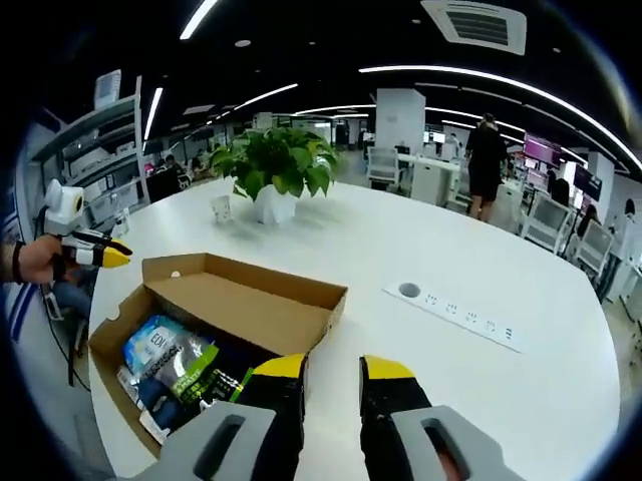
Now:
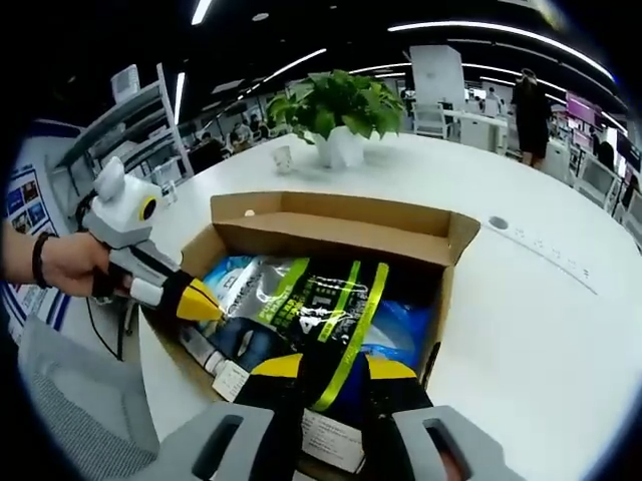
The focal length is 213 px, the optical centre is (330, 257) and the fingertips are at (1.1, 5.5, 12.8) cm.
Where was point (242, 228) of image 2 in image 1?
[164, 296]
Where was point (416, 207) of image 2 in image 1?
[317, 282]
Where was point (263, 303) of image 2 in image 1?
[177, 376]
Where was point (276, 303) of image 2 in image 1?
[186, 381]
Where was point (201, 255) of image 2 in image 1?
[134, 311]
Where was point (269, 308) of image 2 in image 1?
[180, 383]
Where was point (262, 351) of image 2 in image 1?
[169, 415]
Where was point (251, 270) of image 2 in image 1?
[173, 333]
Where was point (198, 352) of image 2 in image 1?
[131, 393]
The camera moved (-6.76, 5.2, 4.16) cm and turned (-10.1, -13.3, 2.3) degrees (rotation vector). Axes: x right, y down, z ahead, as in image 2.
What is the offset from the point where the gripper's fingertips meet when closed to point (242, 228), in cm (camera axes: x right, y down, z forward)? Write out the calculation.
In image 1: (164, 296)
Lens distortion: too large to triangulate
Depth by eye ≈ 23.3 cm
Right of the camera ≈ -10.4 cm
Down from the camera ≈ -3.4 cm
From the fingertips = (right, down, depth) - fingertips = (-10.4, -3.4, 23.3) - (1.1, 5.5, 12.8) = (-11.5, -8.9, 10.5) cm
Between the fingers? no
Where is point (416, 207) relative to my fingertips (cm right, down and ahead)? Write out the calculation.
In image 1: (317, 282)
Lens distortion: too large to triangulate
Depth by eye ≈ 27.2 cm
Right of the camera ≈ 11.9 cm
Down from the camera ≈ -6.9 cm
From the fingertips = (right, down, depth) - fingertips = (11.9, -6.9, 27.2) - (1.1, 5.5, 12.8) = (10.8, -12.4, 14.4) cm
Between the fingers? no
